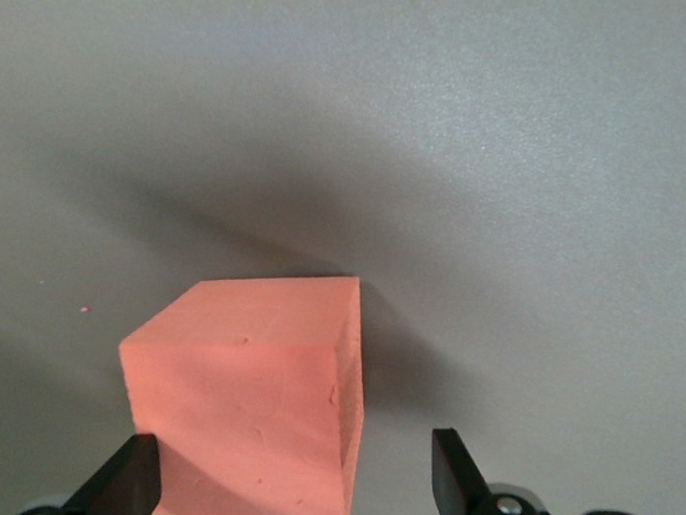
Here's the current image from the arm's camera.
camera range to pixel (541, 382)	184 millimetres
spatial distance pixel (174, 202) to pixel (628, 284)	168 millimetres
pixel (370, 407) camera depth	191 millimetres
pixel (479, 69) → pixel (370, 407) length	131 millimetres
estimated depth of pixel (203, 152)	175 millimetres
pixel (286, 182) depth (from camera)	175 millimetres
